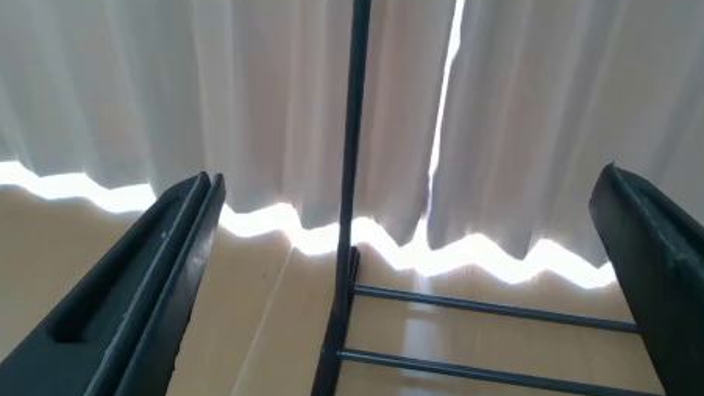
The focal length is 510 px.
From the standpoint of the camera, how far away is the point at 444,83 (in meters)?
0.963

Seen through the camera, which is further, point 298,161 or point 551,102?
point 298,161

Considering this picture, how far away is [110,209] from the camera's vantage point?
1.234m

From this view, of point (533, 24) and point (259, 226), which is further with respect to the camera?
point (259, 226)

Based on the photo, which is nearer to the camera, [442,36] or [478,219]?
[442,36]

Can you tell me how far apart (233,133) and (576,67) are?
70.1cm

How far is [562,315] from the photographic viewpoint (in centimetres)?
100.7

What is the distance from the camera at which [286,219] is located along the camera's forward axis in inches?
48.08

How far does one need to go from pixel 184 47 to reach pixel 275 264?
1.599 feet

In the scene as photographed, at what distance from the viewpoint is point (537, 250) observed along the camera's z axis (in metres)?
1.141

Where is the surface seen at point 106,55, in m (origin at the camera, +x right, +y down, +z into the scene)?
(-0.512, -0.299, 1.092)

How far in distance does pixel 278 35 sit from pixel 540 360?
792 millimetres

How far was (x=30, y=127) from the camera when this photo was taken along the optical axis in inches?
48.31

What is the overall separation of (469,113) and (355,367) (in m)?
0.521

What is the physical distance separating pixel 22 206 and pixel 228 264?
1.774 feet

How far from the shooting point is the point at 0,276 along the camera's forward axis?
1.049 metres

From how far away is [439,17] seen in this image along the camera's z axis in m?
0.895

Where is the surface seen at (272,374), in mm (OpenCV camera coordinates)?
(-138, 308, 889)

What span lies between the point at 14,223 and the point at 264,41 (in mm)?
718

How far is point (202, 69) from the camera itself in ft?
3.557

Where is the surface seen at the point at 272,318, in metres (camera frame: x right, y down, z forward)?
(-0.153, 0.234, 0.993)
